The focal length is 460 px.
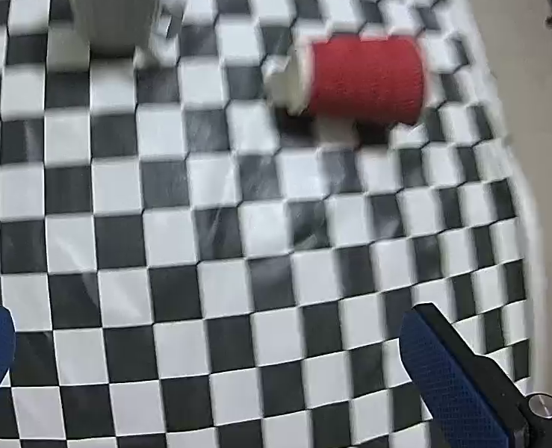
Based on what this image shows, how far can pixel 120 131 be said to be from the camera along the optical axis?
35.9 cm

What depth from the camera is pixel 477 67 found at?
0.501 metres

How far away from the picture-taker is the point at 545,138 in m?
1.567

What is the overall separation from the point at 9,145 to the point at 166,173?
0.447 feet

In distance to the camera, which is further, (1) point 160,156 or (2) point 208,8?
(2) point 208,8

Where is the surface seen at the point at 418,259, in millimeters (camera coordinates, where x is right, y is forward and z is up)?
(138, 428, -36)

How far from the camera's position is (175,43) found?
386 mm

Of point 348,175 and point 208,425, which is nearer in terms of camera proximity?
point 208,425

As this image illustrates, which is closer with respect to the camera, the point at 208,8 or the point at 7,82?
the point at 7,82

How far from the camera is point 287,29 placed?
0.424 metres

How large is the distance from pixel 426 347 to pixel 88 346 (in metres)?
0.290

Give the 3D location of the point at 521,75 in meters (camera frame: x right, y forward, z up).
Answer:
(1.001, 1.586, 0.551)

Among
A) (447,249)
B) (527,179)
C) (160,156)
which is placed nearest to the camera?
(160,156)

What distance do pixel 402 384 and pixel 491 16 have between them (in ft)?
5.679

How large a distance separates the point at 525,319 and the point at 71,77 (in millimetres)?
532

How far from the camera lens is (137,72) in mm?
371

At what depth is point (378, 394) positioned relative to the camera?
1.292ft

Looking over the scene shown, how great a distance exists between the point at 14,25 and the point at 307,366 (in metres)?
0.401

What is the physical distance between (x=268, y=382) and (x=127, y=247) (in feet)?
0.523

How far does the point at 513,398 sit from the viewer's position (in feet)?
0.269

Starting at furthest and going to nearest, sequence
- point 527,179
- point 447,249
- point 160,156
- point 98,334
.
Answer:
point 527,179 > point 447,249 > point 160,156 > point 98,334

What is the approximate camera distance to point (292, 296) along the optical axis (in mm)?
383

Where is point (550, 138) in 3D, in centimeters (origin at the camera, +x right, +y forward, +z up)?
(111.1, 157.9, 30.1)
